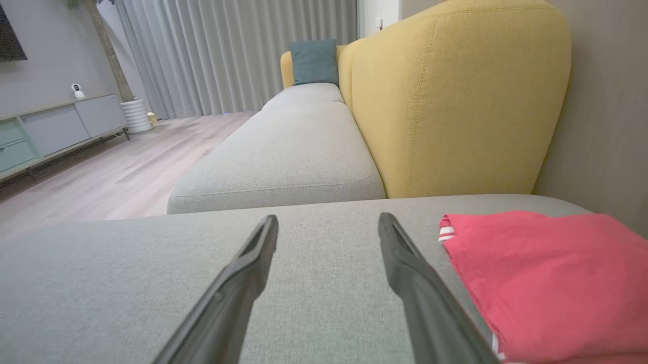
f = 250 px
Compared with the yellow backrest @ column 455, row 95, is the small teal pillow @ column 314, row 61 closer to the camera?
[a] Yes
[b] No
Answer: b
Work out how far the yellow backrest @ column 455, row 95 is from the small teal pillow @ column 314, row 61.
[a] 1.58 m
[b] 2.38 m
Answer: b
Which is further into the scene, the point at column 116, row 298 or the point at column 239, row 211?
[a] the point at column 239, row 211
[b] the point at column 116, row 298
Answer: a
